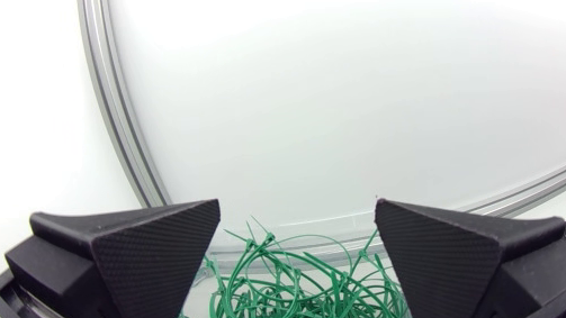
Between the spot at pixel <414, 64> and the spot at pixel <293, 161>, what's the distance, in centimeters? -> About 22.3 cm
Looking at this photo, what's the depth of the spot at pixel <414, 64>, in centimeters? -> About 29.3 cm
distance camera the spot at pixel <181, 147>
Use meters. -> About 0.390 m
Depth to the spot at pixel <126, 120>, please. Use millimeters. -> About 341 mm
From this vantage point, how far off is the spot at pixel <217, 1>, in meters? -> About 0.287 m
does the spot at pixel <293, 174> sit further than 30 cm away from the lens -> Yes
